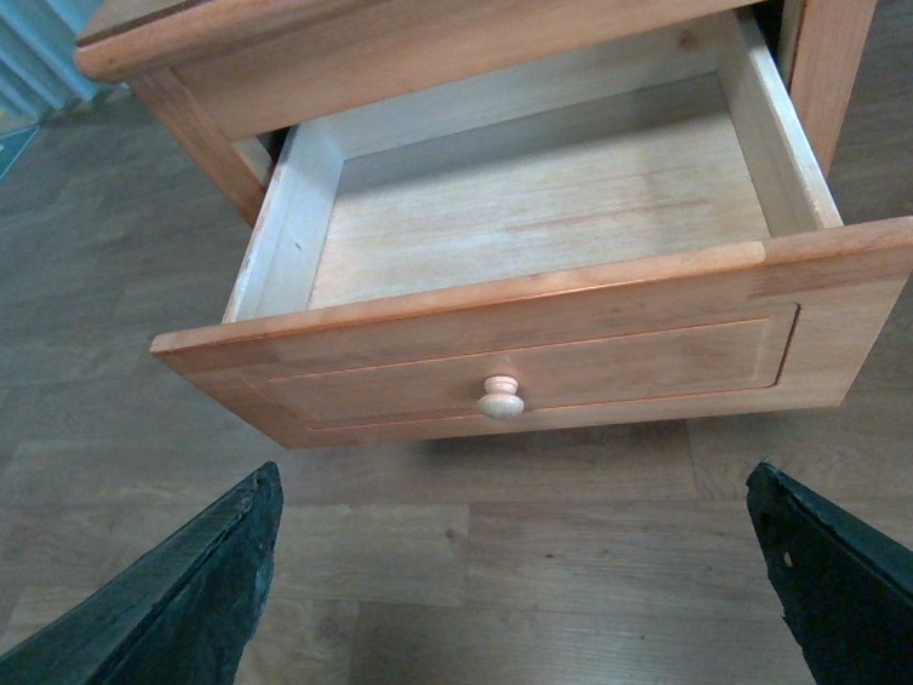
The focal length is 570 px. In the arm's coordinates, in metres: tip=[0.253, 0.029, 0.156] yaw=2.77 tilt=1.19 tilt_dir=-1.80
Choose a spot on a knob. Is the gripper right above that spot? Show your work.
Knob: pixel (498, 398)
Spot straight below the gripper: below the picture
Error right in the picture ≈ -0.041 m
Error up in the picture ≈ 0.118 m
Picture right, in the arm's axes = (cos(yaw), sin(yaw)) = (cos(2.77), sin(2.77)) = (-0.932, 0.363)
Picture up, in the arm's axes = (-sin(yaw), cos(yaw)) = (-0.363, -0.932)
Move = error right * picture right + error up * picture up = -0.041 * (-0.932, 0.363) + 0.118 * (-0.363, -0.932) = (-0.005, -0.125) m
New position = tip + move = (0.253, 0.029) + (-0.005, -0.125) = (0.248, -0.096) m
Length of the move = sqrt((-0.005)^2 + (-0.125)^2) = 0.125 m
Lined up (within 0.02 m)? 0.125 >= 0.02, so no
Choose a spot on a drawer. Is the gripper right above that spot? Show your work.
Drawer: pixel (569, 356)
Spot straight below the gripper: below the picture
Error right in the picture ≈ 0.000 m
Error up in the picture ≈ 0.129 m
Picture right, in the arm's axes = (cos(yaw), sin(yaw)) = (cos(2.77), sin(2.77)) = (-0.932, 0.363)
Picture up, in the arm's axes = (-sin(yaw), cos(yaw)) = (-0.363, -0.932)
Move = error right * picture right + error up * picture up = 0.000 * (-0.932, 0.363) + 0.129 * (-0.363, -0.932) = (-0.047, -0.120) m
New position = tip + move = (0.253, 0.029) + (-0.047, -0.120) = (0.206, -0.091) m
Length of the move = sqrt((-0.047)^2 + (-0.120)^2) = 0.129 m
Lined up (within 0.02 m)? 0.129 >= 0.02, so no
